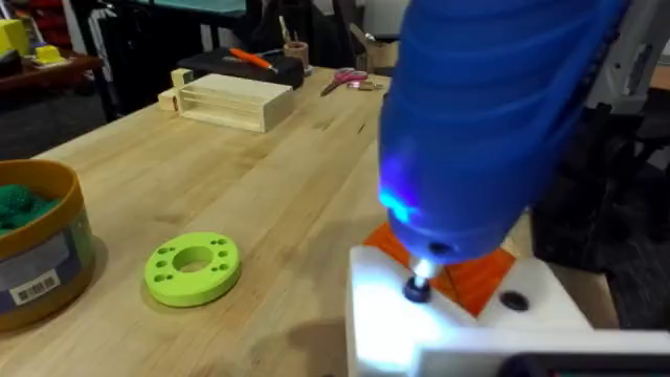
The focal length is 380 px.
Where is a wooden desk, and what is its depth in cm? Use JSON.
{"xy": [210, 178], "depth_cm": 53.4}
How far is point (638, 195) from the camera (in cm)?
187.9
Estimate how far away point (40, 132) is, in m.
2.488
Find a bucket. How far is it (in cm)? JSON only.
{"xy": [37, 251], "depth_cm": 29.7}
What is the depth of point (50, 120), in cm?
265.6
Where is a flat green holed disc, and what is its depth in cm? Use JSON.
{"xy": [191, 266], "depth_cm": 38.6}
